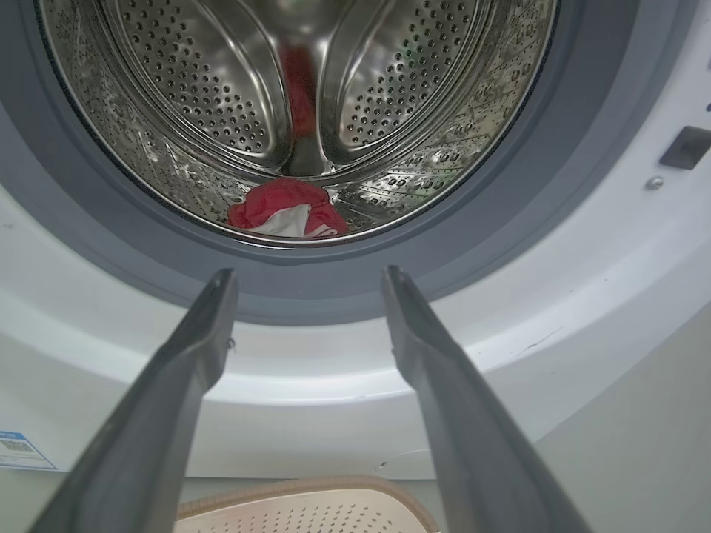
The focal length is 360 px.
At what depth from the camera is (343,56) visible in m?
0.496

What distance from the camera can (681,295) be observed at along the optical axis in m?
0.260

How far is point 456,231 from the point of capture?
0.262 meters

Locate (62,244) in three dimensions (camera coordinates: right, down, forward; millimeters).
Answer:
(-177, -13, 201)

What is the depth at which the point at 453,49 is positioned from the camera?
51.8 cm

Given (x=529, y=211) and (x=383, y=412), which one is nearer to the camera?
(x=529, y=211)

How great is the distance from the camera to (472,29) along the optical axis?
19.91 inches

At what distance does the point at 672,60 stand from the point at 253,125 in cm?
49.5

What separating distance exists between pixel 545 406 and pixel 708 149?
0.808 ft

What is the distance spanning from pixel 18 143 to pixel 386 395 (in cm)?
29.8

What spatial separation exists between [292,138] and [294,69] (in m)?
0.103

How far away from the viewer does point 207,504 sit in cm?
30.6

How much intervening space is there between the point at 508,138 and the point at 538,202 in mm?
58

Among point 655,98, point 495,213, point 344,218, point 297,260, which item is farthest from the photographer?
point 344,218

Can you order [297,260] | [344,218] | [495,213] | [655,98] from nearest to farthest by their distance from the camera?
[655,98] → [495,213] → [297,260] → [344,218]

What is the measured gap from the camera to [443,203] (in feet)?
0.936

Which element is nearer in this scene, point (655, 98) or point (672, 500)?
point (655, 98)

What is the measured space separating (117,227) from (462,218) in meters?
0.227

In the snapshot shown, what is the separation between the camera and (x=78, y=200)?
18.9 centimetres

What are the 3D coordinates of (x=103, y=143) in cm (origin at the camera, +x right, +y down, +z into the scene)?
(-18.3, -8.9, 24.4)

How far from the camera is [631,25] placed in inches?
6.31

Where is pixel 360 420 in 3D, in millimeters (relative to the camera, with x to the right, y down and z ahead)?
(4, 142, 340)
